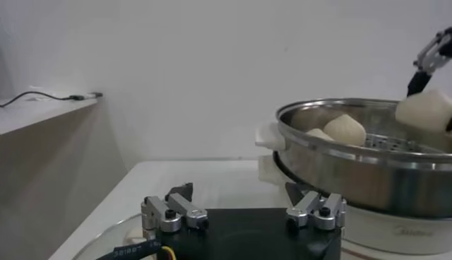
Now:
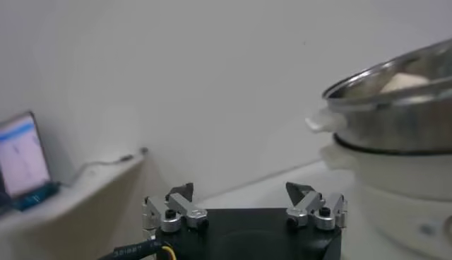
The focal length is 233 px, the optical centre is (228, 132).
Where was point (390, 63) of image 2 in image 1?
[342, 101]
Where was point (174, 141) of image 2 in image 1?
[132, 97]
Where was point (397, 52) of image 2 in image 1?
[357, 89]
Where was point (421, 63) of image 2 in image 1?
[364, 111]
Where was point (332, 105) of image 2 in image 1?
[280, 126]
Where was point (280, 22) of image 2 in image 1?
[271, 21]
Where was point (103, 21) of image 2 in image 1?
out of view
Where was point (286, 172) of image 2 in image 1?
[231, 159]
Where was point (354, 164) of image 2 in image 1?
[279, 181]
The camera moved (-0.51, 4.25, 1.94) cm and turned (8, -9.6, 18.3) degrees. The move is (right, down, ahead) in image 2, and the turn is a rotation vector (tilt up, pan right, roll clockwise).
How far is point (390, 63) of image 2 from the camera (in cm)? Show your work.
Match in image 1: (342, 101)
Lens distortion: small
Without the rotation = (342, 101) rotated by (-8, 9.6, -18.3) degrees = (379, 89)
Shift in y = 89 - 63 = 26 px
Pixels from centre = 89 - 132 = -43 px
Depth = (focal length * move down - pixels from centre * move ahead) / shift = (233 * 4.25 - (-43) * 1.94) / 26 = (990.25 - (-83.42)) / 26 = 1073.67 / 26 = 41.3 cm
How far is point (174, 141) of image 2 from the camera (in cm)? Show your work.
Match in image 1: (132, 97)
Lens distortion: small
Without the rotation = (132, 97) rotated by (-8, 9.6, -18.3) degrees = (174, 154)
Shift in y = 154 - 141 = 13 px
Pixels from centre = 154 - 132 = 22 px
Depth = (focal length * move down - pixels from centre * move ahead) / shift = (233 * 4.25 - 22 * 1.94) / 13 = (990.25 - 42.68) / 13 = 947.57 / 13 = 72.9 cm
